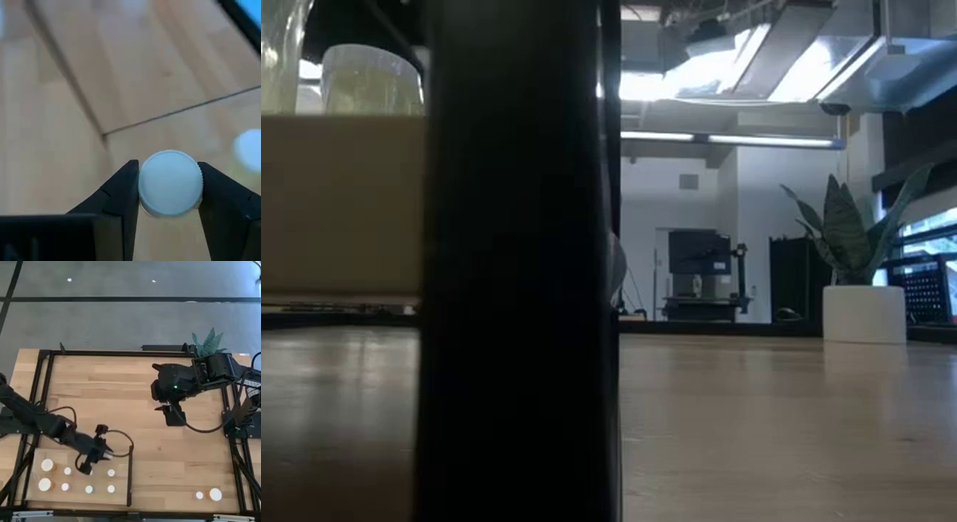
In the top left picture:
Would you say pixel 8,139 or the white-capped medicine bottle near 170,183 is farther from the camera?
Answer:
Pixel 8,139.
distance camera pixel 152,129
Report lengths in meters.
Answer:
0.213m.
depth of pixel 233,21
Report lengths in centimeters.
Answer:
34.1cm.
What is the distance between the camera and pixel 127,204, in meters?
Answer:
0.066m.
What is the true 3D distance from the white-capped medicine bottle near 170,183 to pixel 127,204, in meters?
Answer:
0.031m.
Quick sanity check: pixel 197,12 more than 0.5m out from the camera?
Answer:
No.
